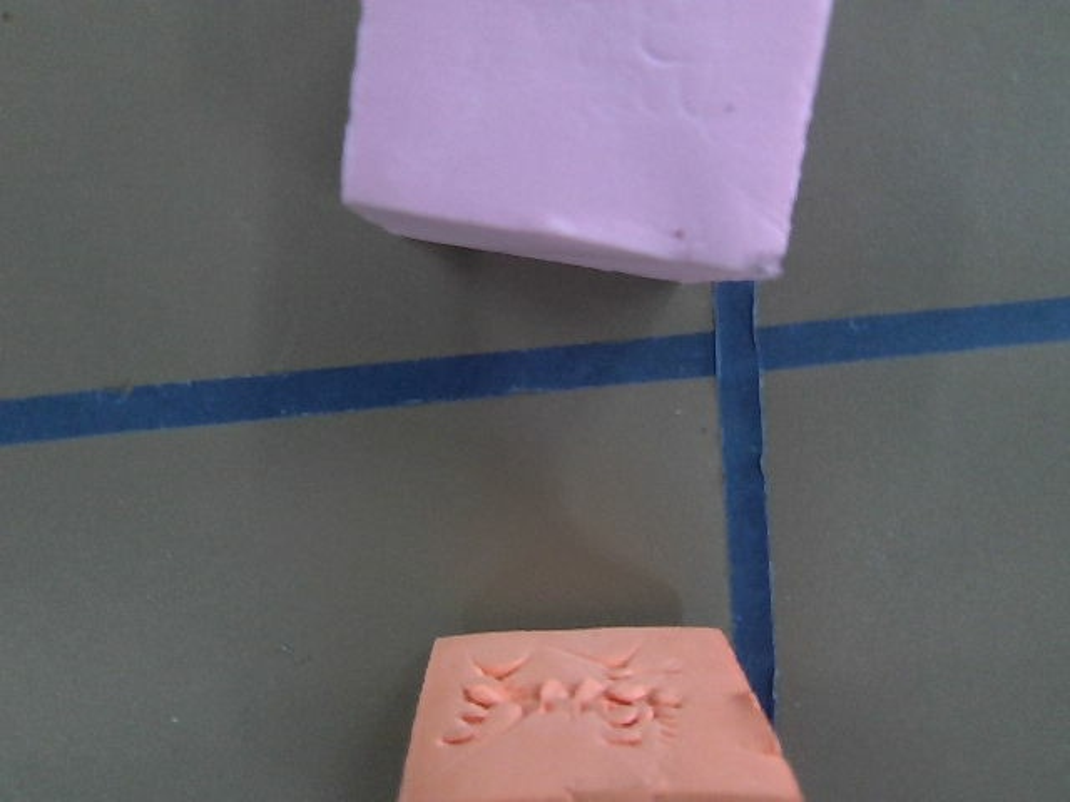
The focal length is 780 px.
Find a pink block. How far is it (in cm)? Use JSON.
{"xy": [607, 134], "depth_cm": 10.5}
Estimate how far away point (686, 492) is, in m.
0.174
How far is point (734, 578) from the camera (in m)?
0.177
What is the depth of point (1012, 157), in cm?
16.8
